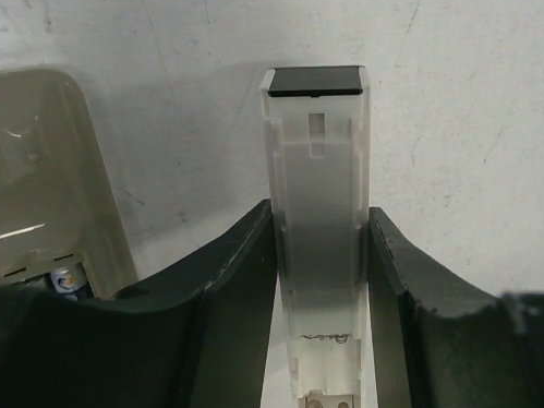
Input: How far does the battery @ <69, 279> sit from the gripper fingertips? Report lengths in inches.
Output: The distance separating the battery @ <69, 279> from the fingertips is 3.3 inches.
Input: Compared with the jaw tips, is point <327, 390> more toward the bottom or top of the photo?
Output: Point <327, 390> is nearer the bottom of the photo than the jaw tips.
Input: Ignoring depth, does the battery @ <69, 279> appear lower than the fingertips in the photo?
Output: Yes.
